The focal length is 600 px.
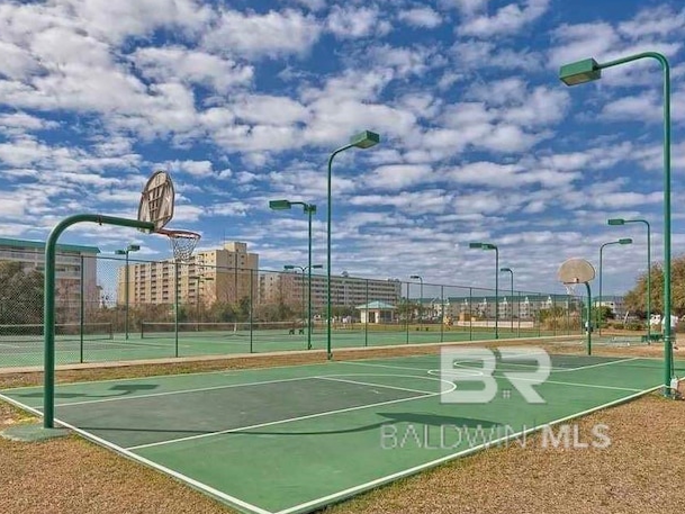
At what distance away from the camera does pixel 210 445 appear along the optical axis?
6558 mm

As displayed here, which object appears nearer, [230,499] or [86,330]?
[230,499]

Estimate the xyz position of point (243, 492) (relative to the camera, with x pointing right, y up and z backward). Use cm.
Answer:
(-82, -195, -496)

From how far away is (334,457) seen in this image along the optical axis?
610 cm

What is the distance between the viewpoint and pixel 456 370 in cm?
1478

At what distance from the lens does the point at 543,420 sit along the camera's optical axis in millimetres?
8101

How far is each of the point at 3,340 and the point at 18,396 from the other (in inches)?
790

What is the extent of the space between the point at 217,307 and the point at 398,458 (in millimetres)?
25517

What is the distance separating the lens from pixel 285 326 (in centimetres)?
3669

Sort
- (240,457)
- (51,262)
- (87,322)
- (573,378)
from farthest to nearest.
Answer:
(87,322), (573,378), (51,262), (240,457)

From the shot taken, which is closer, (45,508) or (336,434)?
(45,508)

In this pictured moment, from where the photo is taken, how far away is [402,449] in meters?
6.43

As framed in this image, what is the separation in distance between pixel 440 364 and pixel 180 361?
731 centimetres

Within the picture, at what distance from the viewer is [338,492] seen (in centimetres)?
497

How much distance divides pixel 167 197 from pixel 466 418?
18.0 feet

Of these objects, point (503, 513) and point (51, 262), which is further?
point (51, 262)

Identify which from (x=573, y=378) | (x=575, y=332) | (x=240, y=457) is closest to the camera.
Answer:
(x=240, y=457)

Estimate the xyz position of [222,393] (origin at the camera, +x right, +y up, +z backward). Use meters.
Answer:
(-2.15, -2.43, -10.67)

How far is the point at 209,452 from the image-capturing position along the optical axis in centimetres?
627

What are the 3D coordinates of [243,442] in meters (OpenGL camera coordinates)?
(-1.12, -2.09, -6.72)

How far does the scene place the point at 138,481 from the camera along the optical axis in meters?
5.25

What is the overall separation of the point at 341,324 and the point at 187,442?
3791 cm

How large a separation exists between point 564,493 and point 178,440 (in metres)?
4.17
